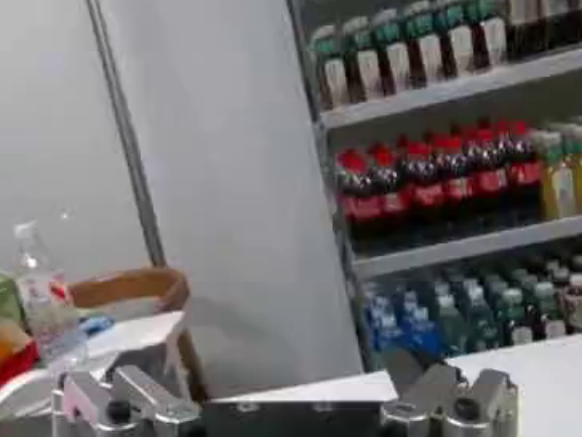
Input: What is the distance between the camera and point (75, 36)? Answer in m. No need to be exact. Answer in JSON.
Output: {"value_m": 1.8}
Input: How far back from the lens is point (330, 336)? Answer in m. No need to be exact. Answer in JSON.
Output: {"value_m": 1.9}
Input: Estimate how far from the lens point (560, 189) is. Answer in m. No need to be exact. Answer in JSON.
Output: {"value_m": 1.2}
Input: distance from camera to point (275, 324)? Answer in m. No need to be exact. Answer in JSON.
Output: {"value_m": 1.9}
